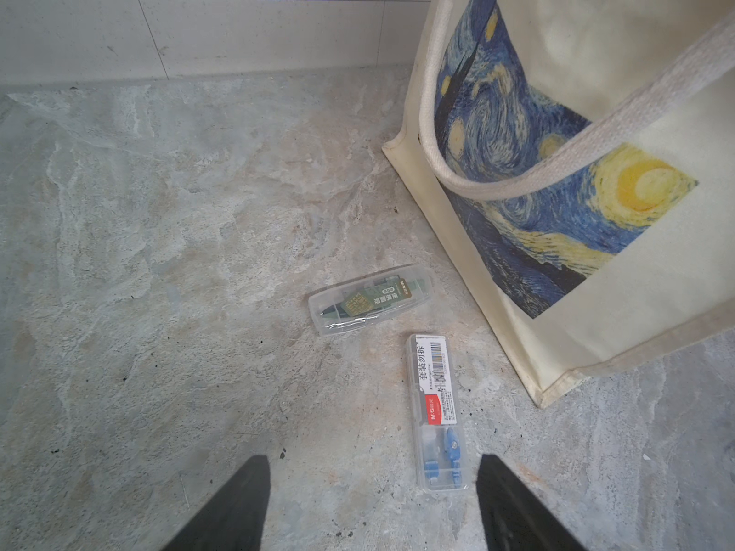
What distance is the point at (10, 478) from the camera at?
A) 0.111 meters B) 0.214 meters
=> B) 0.214 meters
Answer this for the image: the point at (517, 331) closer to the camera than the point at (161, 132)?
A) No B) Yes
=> B) Yes
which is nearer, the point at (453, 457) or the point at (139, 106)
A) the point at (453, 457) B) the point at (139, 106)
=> A) the point at (453, 457)
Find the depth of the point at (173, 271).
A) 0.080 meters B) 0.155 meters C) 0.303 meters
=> C) 0.303 meters
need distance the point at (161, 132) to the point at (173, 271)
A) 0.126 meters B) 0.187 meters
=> B) 0.187 meters
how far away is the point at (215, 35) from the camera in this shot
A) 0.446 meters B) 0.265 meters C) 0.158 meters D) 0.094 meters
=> A) 0.446 meters
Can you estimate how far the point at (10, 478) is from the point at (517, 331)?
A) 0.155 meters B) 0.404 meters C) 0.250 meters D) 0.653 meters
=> B) 0.404 meters
